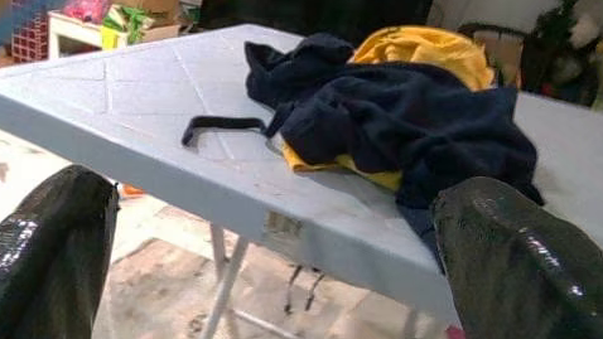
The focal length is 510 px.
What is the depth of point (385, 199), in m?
0.433
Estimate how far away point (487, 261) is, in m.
0.082
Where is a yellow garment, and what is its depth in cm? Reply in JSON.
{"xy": [424, 47], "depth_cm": 55.3}
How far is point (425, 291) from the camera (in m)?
0.356
